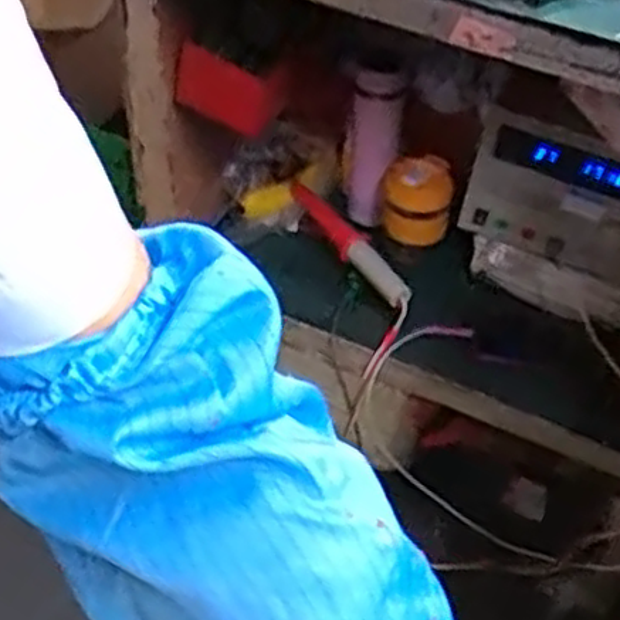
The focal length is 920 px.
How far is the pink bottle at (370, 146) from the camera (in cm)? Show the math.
Edge pixels: (380, 70), (360, 225)
Actual size ≈ 19.6 cm
Apparent size = √((380 - 360)² + (225 - 70)²) = 156 px
Distance from the camera = focal length × actual size / apparent size = 920 × 19.6 / 156 = 115.6 cm
